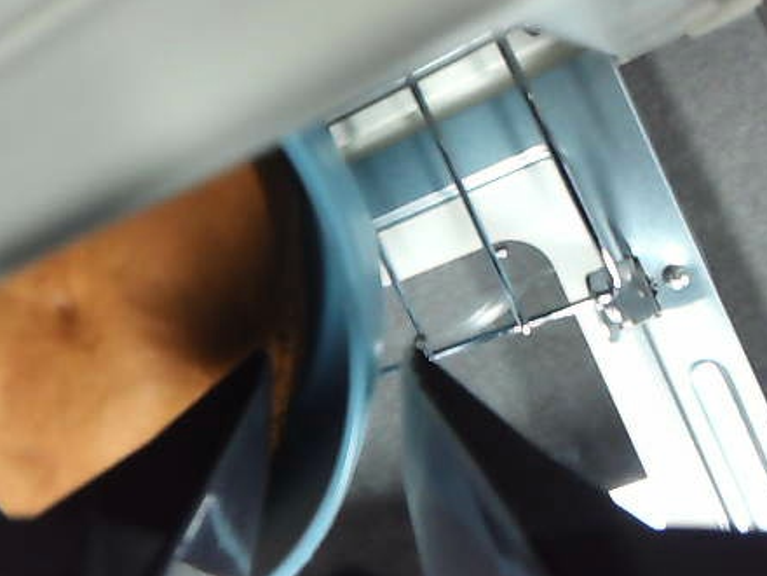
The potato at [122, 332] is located 3.7 cm from the end effector's fingertips.
